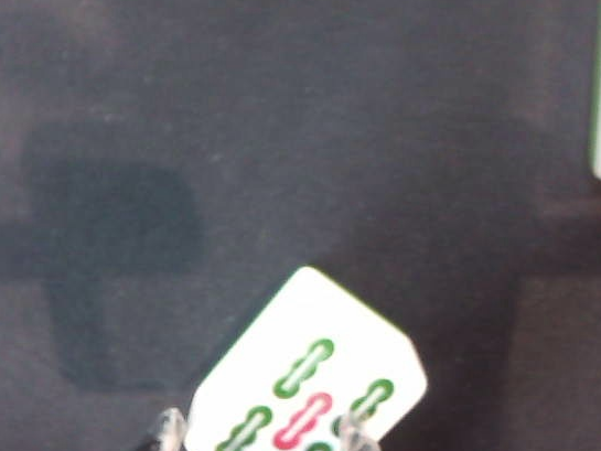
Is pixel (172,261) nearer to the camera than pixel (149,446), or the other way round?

pixel (149,446)

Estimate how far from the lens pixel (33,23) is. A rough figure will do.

approximately 101 mm

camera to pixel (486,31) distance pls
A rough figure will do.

approximately 101 mm

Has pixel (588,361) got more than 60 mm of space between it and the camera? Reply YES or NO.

YES

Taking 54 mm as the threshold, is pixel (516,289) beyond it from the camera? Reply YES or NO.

YES

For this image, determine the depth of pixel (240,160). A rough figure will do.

approximately 108 mm

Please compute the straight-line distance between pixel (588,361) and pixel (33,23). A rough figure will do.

approximately 146 mm

